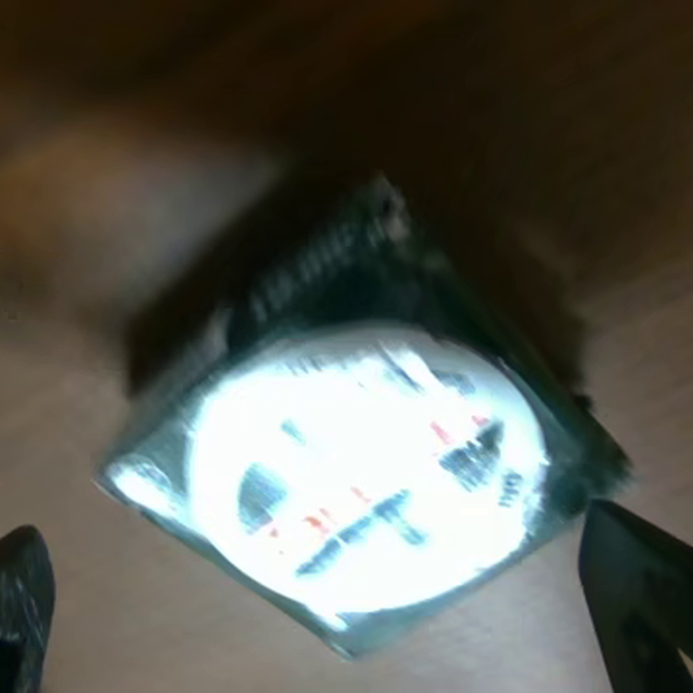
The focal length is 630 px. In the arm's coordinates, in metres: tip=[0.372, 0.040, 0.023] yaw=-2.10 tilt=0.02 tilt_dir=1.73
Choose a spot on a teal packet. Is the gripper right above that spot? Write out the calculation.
Teal packet: at (364, 451)
Going straight down, the gripper lands at: (300, 534)
Gap right in the image ~ 0.010 m
Gap up in the image ~ 0.016 m
Image right, in the arm's axes = (cos(yaw), sin(yaw)) = (cos(-2.10), sin(-2.10)) = (-0.505, -0.863)
Image up, in the arm's axes = (-sin(yaw), cos(yaw)) = (0.863, -0.505)
Move = gap right * image right + gap up * image up = 0.010 * (-0.505, -0.863) + 0.016 * (0.863, -0.505) = (0.009, -0.017) m
Goal = tip + move = (0.372, 0.040) + (0.009, -0.017) = (0.381, 0.023) m
Length of the move = sqrt(0.009**2 + (-0.017)**2) = 0.019 m
Lined up (within 0.02 m)? 0.019 < 0.02, so yes
